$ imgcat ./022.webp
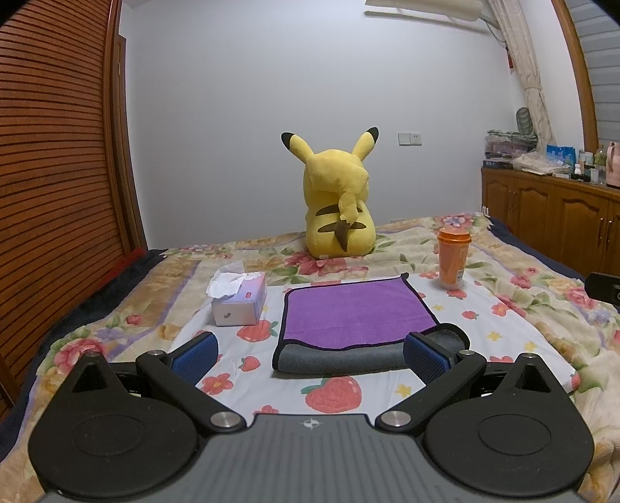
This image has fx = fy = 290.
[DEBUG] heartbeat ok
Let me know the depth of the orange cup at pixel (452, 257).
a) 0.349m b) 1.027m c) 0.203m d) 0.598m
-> d
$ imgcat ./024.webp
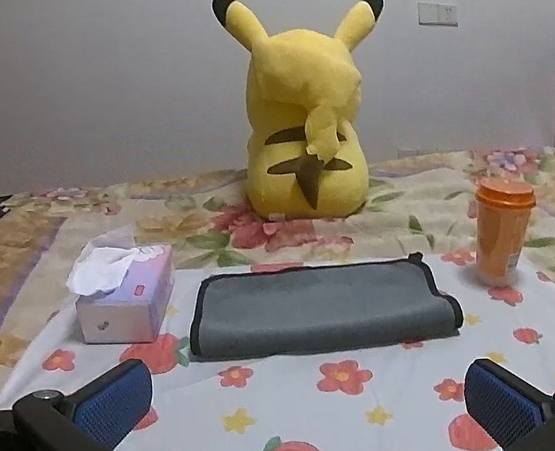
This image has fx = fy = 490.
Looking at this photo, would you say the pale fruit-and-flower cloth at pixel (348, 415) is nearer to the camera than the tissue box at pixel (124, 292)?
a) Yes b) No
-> a
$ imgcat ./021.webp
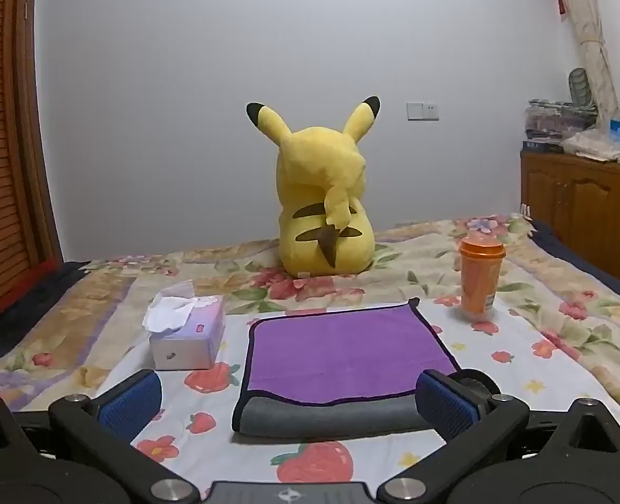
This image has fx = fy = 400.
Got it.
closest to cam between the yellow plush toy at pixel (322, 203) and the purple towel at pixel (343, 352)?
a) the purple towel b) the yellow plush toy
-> a
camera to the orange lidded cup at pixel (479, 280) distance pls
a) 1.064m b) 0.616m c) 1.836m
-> b
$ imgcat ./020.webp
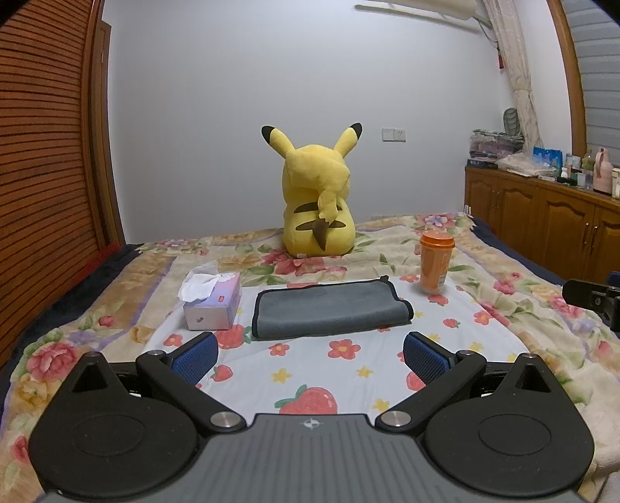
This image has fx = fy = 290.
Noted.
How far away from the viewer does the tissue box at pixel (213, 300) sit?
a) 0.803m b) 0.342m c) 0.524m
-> c
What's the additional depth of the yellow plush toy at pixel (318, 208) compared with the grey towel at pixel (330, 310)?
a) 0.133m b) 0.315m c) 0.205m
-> b
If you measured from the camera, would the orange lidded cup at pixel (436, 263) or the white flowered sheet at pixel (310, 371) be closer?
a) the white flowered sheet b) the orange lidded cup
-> a
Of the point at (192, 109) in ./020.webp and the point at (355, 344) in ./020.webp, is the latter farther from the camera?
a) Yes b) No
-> b
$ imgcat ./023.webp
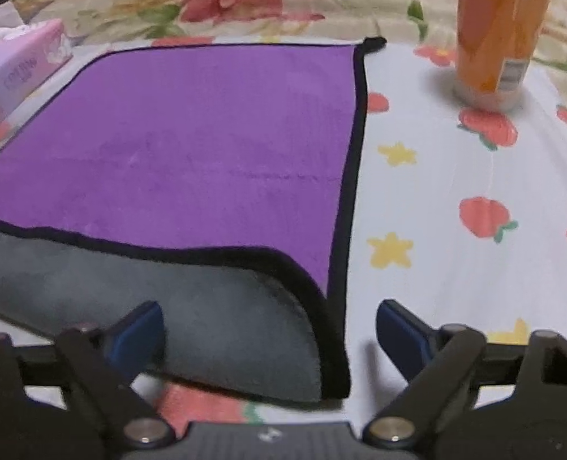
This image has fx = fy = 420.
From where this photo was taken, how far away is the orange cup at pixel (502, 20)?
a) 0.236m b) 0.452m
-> a
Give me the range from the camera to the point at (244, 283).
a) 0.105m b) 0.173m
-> b
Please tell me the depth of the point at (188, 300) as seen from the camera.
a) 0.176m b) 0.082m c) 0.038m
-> a
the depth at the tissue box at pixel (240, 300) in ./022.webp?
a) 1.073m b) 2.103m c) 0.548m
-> c
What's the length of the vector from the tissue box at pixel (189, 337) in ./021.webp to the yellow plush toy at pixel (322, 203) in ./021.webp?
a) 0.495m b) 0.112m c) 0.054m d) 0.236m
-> a
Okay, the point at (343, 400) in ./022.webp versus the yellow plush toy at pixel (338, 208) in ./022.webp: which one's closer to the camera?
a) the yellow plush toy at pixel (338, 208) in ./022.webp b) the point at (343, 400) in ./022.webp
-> b
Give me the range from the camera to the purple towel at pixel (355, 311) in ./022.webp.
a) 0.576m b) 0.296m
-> a
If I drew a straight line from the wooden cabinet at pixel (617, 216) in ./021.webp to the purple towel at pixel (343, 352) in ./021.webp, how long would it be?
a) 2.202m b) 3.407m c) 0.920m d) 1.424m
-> d
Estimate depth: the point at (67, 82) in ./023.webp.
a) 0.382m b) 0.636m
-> a
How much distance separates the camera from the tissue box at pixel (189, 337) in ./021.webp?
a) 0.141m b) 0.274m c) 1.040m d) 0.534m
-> d
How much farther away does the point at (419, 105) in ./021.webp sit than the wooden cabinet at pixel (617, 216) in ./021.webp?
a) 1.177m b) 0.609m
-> b
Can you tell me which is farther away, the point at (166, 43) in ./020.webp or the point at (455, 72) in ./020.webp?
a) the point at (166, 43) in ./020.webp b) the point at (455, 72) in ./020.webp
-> b
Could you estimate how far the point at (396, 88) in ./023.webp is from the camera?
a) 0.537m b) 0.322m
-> b
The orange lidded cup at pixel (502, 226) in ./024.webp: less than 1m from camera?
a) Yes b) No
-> a
